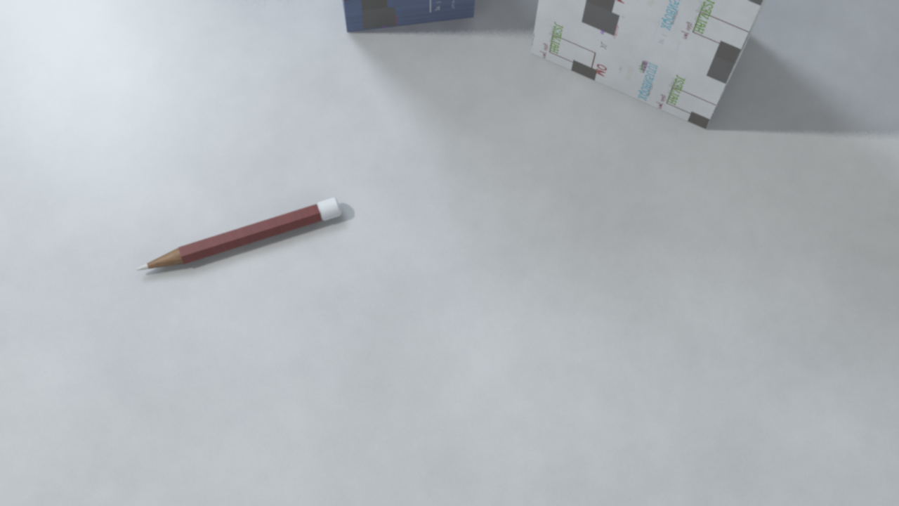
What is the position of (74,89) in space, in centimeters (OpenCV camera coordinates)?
(-19.0, -8.3, 62.9)

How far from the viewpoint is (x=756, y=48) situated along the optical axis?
25.51 inches

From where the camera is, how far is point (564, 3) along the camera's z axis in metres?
0.592

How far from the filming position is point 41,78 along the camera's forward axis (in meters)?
0.631

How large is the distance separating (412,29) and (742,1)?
186mm

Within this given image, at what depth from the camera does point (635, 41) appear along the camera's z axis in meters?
0.591

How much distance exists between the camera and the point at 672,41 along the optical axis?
1.896 ft

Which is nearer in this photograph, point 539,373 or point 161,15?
point 539,373

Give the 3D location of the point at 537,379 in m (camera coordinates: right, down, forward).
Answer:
(0.041, 0.058, 0.576)

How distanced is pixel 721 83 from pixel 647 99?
0.050 m

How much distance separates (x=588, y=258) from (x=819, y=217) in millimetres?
117

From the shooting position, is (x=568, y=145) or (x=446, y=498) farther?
(x=568, y=145)

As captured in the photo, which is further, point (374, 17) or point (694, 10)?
point (374, 17)

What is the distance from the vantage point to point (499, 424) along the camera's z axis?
0.567 meters

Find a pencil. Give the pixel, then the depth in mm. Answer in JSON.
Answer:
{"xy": [248, 234], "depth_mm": 591}

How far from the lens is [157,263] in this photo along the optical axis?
0.587 meters

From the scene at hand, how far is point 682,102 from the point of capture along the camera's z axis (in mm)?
617

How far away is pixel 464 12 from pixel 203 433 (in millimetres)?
252
